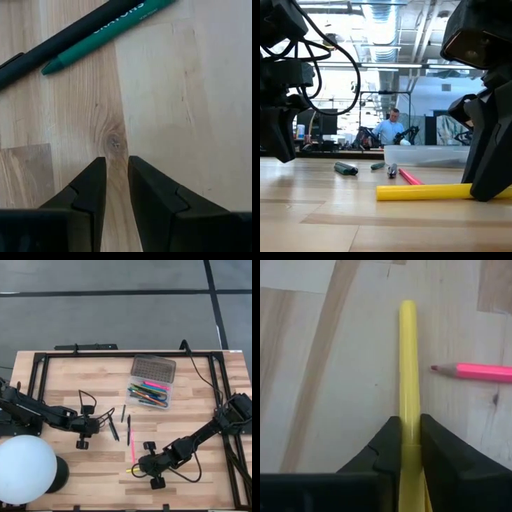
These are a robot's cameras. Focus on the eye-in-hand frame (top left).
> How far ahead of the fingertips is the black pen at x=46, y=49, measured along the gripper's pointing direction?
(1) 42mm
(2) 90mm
(1) 42mm
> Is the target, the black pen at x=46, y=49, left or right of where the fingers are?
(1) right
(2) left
(2) left
